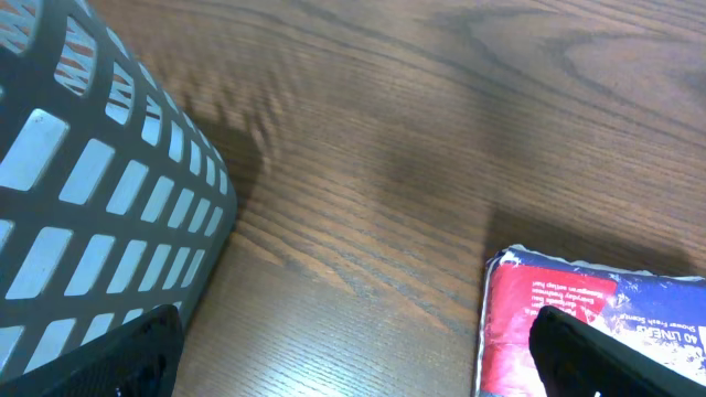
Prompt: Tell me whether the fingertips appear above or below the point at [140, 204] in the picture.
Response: below

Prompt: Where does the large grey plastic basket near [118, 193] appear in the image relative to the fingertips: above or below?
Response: above

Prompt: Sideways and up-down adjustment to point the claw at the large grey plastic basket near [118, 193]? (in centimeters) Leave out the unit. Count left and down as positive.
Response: (9.9, -0.8)

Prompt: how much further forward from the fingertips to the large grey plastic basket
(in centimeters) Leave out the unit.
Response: 6.5

